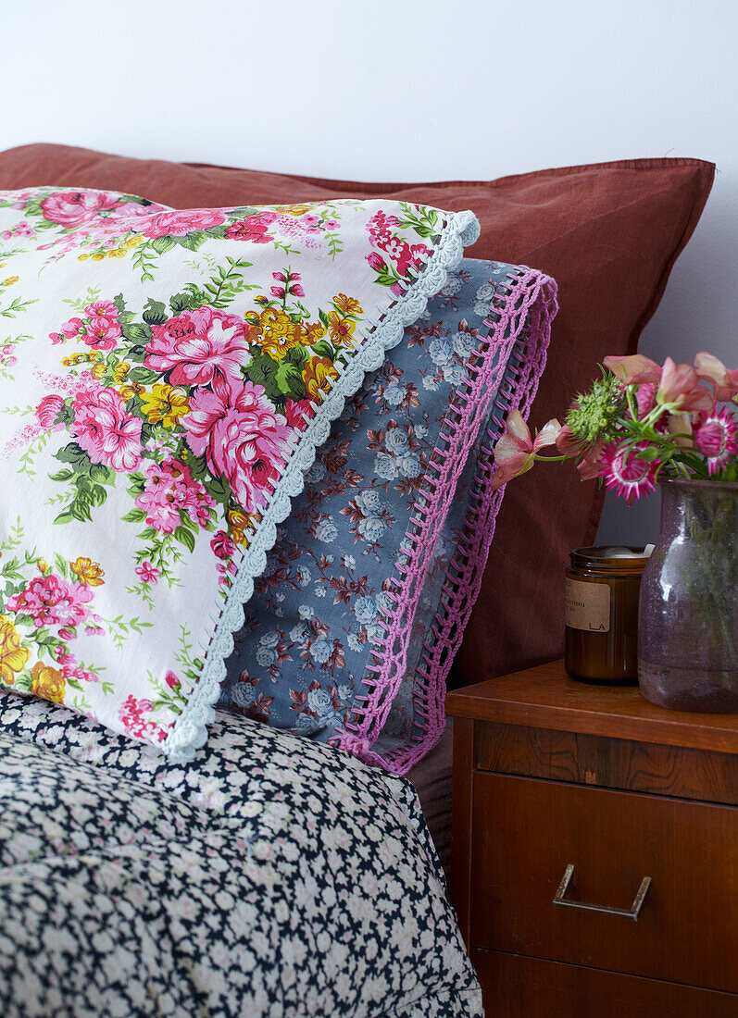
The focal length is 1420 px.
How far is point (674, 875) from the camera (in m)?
0.92
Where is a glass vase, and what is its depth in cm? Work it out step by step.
Location: (691, 600)
Edges: (685, 710), (697, 481)
Apparent span = sqrt((697 - 685)^2 + (710 - 481)^2) = 229 px
Actual span ≈ 15.0 cm
Distance from the camera = focal length * actual span / apparent span = 1420 * 15.0 / 229 = 93.0 cm
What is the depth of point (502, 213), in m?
1.19
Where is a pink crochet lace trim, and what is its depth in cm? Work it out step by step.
Location: (478, 528)
Edges: (380, 764), (534, 272)
Apparent span = sqrt((534 - 380)^2 + (764 - 272)^2) = 516 px
Actual span ≈ 37.7 cm
Distance from the camera = focal length * actual span / apparent span = 1420 * 37.7 / 516 = 103.7 cm
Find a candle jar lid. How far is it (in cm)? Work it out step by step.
Location: (610, 560)
Edges: (571, 560), (647, 560)
Apparent span = 647 - 571 = 76 px
Actual span ≈ 5.5 cm
Distance from the camera = focal length * actual span / apparent span = 1420 * 5.5 / 76 = 102.8 cm
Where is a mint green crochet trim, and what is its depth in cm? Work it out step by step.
Location: (296, 468)
Edges: (166, 753), (459, 212)
Apparent span = sqrt((459 - 166)^2 + (753 - 212)^2) = 615 px
Actual span ≈ 41.5 cm
Distance from the camera = focal length * actual span / apparent span = 1420 * 41.5 / 615 = 95.8 cm
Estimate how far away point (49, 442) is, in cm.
94.6
